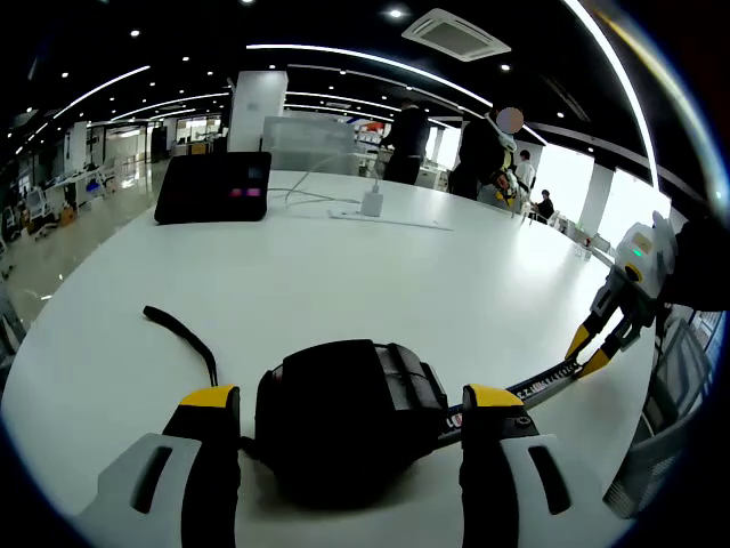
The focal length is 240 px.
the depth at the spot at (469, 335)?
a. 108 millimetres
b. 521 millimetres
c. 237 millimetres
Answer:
c. 237 millimetres
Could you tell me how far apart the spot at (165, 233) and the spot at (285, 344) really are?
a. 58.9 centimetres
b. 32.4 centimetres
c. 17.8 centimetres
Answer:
b. 32.4 centimetres
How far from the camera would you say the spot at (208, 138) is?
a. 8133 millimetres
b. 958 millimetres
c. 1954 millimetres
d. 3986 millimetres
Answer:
d. 3986 millimetres
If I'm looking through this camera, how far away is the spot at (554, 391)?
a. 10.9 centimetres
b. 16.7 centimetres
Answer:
b. 16.7 centimetres
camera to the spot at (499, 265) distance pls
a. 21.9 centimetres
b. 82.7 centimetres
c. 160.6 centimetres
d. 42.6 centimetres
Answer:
d. 42.6 centimetres
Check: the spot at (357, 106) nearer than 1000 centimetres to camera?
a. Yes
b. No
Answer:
a. Yes
